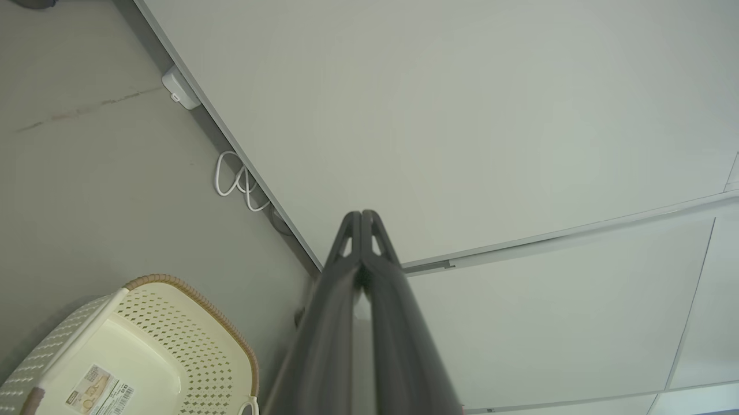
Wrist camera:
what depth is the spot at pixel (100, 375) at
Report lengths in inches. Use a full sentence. The spot at pixel (100, 375) is at a depth of 14.9 inches.
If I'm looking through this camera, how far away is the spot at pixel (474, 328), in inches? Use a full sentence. The spot at pixel (474, 328) is at a depth of 40.6 inches.
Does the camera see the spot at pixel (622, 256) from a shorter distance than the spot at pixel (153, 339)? No
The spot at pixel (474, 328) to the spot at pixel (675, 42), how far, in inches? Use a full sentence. The actual distance between the spot at pixel (474, 328) and the spot at pixel (675, 42) is close to 38.1 inches.
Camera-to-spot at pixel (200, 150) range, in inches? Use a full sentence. The estimated depth of the spot at pixel (200, 150) from the camera is 27.2 inches.
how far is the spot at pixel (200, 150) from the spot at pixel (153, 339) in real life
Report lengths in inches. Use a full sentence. The direct distance between the spot at pixel (153, 339) and the spot at pixel (200, 150) works out to 17.2 inches.
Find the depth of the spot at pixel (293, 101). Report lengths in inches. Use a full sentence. In camera coordinates, the spot at pixel (293, 101) has a depth of 25.3 inches.
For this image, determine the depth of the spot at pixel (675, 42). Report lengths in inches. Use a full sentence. As far as I can tell, the spot at pixel (675, 42) is 20.1 inches from the camera.
